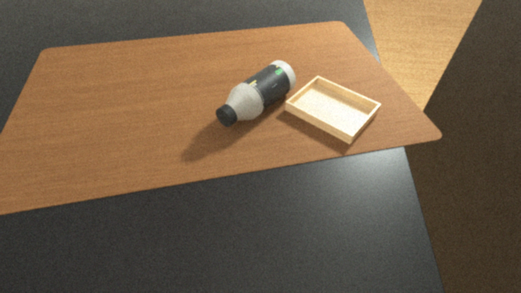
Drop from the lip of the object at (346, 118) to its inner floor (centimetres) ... 1.4
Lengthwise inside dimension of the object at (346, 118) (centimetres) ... 10.9
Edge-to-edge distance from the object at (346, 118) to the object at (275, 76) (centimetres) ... 1.0
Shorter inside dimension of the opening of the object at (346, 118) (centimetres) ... 8.5
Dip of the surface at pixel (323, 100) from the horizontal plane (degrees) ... 0
